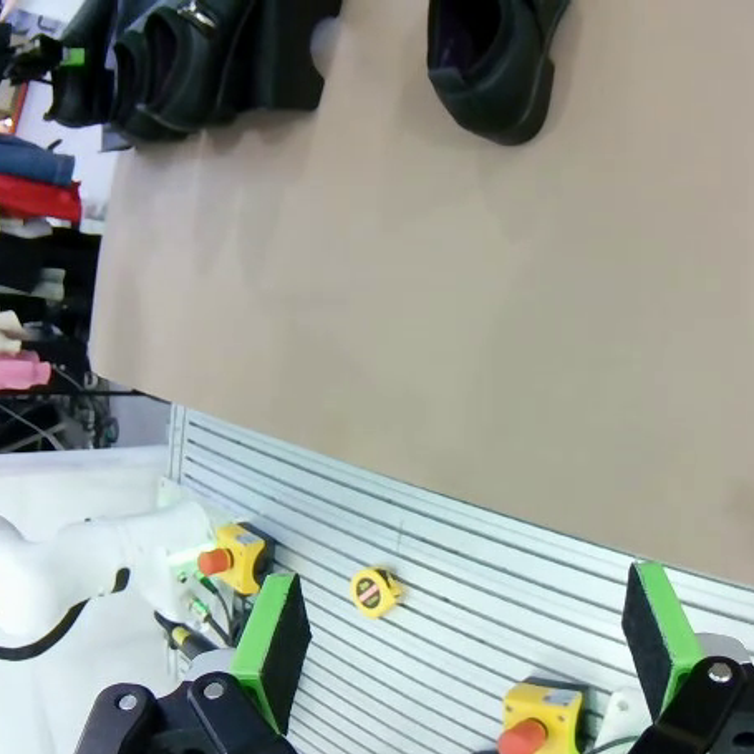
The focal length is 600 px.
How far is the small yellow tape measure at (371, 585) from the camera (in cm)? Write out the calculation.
Actual span ≈ 5.8 cm
Endpoints: (361, 570), (388, 610)
Apparent span = sqrt((388 - 361)^2 + (610 - 570)^2) = 48 px
Depth = focal length * actual span / apparent span = 600 * 5.8 / 48 = 72.5 cm
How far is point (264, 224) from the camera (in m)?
0.617
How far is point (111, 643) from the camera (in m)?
1.893
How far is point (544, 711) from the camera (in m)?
0.531
